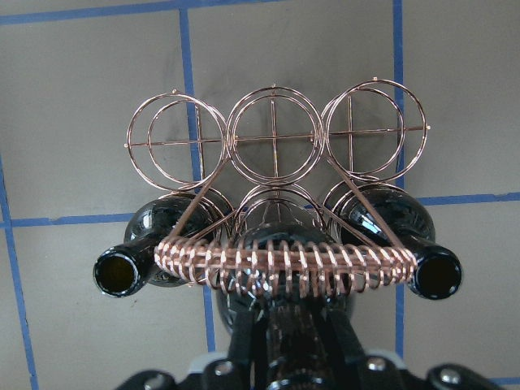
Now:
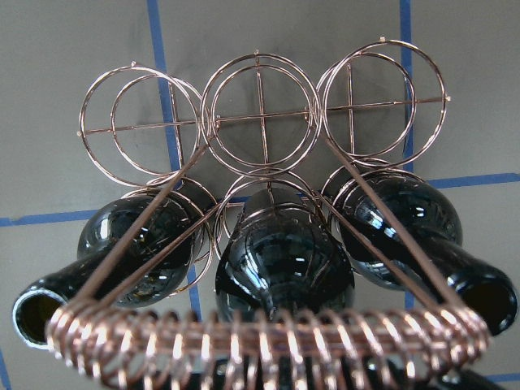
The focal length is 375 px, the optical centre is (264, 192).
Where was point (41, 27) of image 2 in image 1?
[91, 56]
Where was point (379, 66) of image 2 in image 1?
[375, 98]
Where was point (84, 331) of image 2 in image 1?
[180, 252]
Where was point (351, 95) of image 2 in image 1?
[351, 122]
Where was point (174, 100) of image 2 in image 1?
[199, 121]
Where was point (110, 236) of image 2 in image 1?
[151, 225]
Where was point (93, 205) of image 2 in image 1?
[123, 210]
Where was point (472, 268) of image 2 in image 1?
[429, 248]
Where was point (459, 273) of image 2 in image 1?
[420, 251]
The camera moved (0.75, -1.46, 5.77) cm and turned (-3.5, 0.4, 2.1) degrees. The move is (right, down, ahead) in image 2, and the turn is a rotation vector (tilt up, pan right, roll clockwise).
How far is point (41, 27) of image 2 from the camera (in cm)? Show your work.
Match in image 1: (91, 56)
Lens distortion: small
With the camera's turn undone = (91, 56) rotated by (3.5, -0.4, -2.1) degrees = (78, 36)
Shift in x = 78 - 41 = 37 px
Pixels from centre = 78 - 264 = -186 px
Depth = (focal length * move right - pixels from centre * move ahead) / shift = (375 * 0.75 - (-186) * 5.77) / 37 = (281.25 - (-1073.22)) / 37 = 1354.47 / 37 = 36.6 cm
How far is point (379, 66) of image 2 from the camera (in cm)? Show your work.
Match in image 1: (375, 98)
Lens distortion: small
With the camera's turn undone = (375, 98) rotated by (3.5, -0.4, -2.1) degrees = (370, 69)
Shift in x = 370 - 379 = -9 px, too small to triangulate
Estimated depth ≈ 36.7 cm
